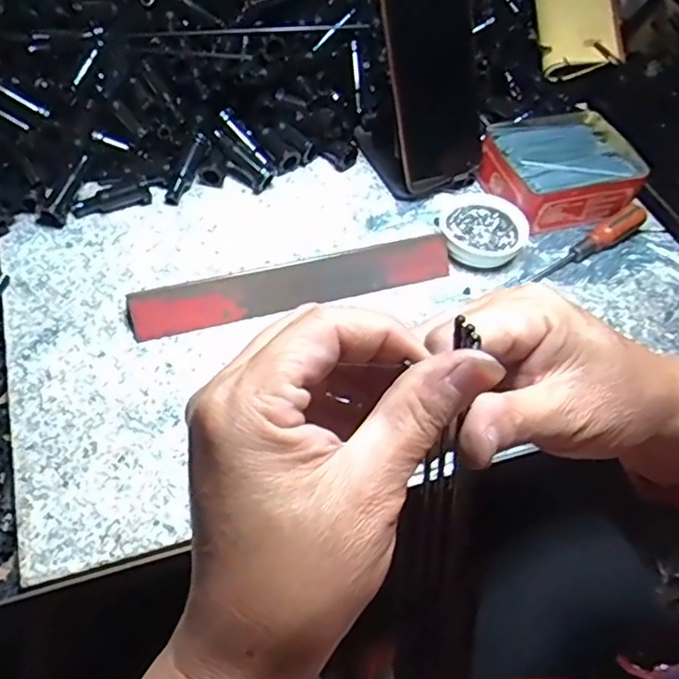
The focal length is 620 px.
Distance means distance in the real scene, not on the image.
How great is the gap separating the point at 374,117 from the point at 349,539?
530mm

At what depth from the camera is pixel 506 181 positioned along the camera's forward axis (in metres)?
0.568

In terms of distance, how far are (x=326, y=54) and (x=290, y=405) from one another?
21.16 inches

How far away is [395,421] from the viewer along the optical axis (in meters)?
0.181

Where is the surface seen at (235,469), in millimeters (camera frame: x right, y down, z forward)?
(-28, 34, 162)

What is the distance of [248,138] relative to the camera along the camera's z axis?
0.590 metres

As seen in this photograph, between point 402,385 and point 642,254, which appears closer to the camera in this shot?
point 402,385

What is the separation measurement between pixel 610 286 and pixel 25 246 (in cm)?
49.8

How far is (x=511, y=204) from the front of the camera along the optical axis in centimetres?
55.0

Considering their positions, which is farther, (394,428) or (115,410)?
(115,410)

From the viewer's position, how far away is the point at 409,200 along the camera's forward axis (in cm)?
58.4

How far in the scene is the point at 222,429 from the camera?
16.4cm

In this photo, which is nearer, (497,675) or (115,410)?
(115,410)

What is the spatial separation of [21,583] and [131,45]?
465 mm

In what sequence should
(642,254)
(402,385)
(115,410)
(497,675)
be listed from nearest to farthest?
(402,385) → (115,410) → (642,254) → (497,675)

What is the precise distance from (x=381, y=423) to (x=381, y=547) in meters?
0.035

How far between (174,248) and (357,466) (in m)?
0.400

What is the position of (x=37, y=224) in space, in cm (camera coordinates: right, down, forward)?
(-26.4, -10.1, 53.2)

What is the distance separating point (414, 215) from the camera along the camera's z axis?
1.894 feet

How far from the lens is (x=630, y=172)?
575mm

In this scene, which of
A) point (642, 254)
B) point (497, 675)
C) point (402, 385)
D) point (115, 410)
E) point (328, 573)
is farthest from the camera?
point (497, 675)

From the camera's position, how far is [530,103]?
66.4 cm

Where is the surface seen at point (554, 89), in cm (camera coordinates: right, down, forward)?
(22.6, -26.4, 67.7)
